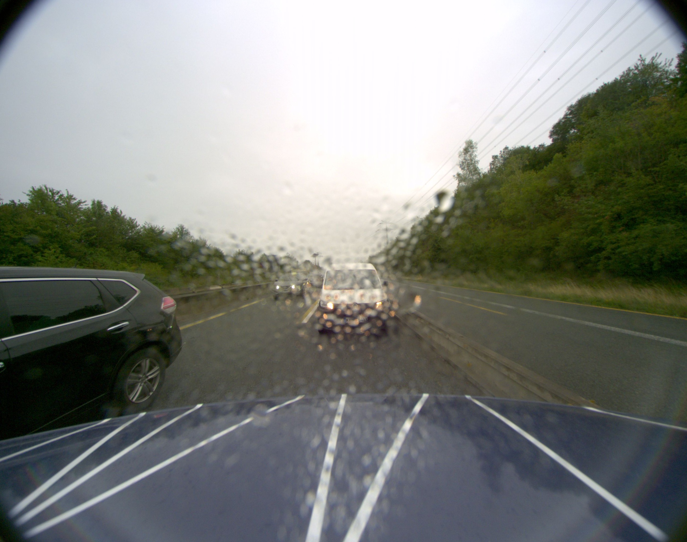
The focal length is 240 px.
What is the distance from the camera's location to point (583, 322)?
6709mm

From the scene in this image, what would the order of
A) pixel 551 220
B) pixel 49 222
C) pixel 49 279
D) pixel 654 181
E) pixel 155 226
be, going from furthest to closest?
pixel 155 226 → pixel 49 222 → pixel 49 279 → pixel 551 220 → pixel 654 181

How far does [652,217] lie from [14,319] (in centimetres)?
1952

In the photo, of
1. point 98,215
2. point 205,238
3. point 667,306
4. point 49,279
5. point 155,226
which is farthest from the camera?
point 205,238

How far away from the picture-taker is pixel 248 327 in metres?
7.61

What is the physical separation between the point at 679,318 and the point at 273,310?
13315 millimetres

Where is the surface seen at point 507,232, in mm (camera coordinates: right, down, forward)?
(14800, -3720, 21905)

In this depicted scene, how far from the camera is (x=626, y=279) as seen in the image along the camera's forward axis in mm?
10984

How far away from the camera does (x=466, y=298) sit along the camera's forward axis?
1290cm

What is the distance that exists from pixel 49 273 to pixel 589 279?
4227cm

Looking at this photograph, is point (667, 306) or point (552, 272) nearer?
point (667, 306)

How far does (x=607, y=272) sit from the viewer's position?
12014 mm

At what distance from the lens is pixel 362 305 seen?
18.2 feet

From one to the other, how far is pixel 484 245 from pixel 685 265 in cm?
1411

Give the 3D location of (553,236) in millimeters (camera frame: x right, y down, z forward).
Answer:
(13989, -2498, 16151)

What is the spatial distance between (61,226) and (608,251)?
165ft

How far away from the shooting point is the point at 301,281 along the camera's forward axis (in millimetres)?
14919

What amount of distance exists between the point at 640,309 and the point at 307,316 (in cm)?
1099

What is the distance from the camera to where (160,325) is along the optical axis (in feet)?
10.6

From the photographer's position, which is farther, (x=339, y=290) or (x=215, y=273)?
(x=215, y=273)

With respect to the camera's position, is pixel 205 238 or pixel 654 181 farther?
pixel 205 238

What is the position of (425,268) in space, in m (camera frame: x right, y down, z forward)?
(12.21, -0.82, 36.80)

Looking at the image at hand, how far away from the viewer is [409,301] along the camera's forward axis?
1232 centimetres
